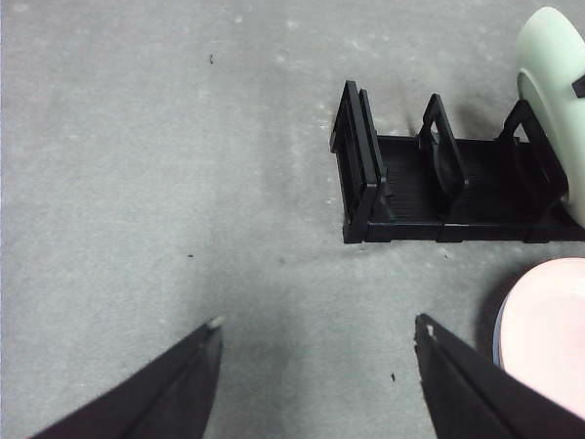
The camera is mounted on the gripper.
**Question:** Along the hand's own axes, what displacement gets it to the pink plate located at (x=576, y=330)? [m]
**Answer:** Right: 0.206 metres; down: 0.137 metres; forward: 0.202 metres.

